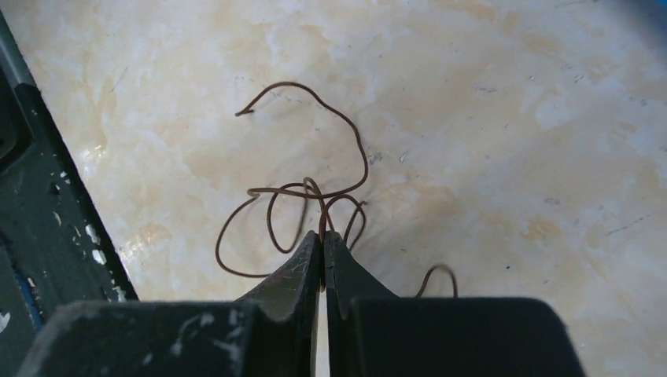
Looking at point (x=580, y=102) and point (x=205, y=298), the camera sits closer to point (x=580, y=102).
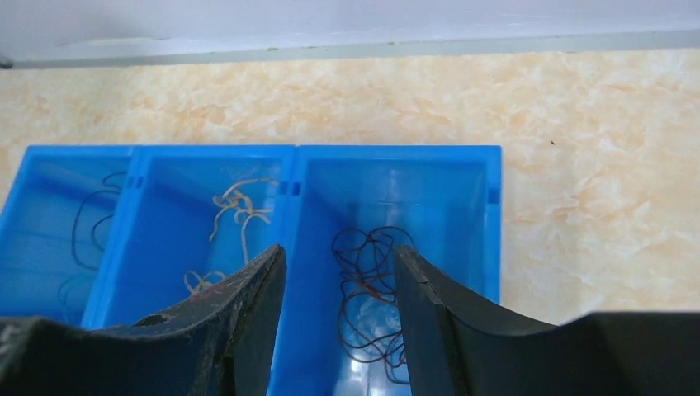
Looking at point (x=403, y=16) and point (x=360, y=244), the camera sits closer to point (x=360, y=244).
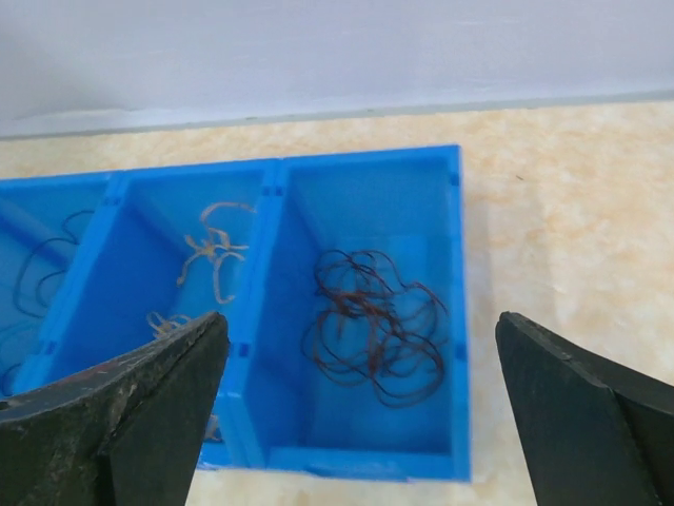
Looking at point (x=650, y=71) and point (x=638, y=421), the camera sits closer to point (x=638, y=421).
